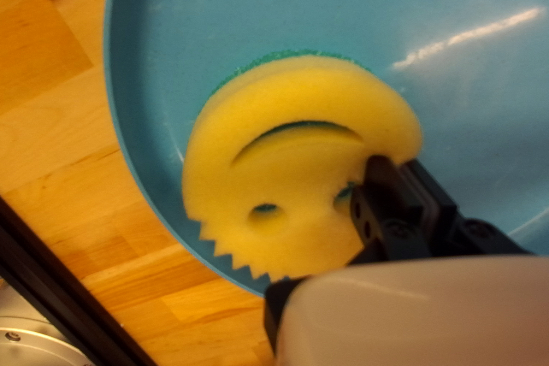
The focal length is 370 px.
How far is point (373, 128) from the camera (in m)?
0.138
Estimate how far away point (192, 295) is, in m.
0.246
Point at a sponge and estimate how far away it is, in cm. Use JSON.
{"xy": [304, 116], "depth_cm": 13.6}
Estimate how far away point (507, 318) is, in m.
0.066
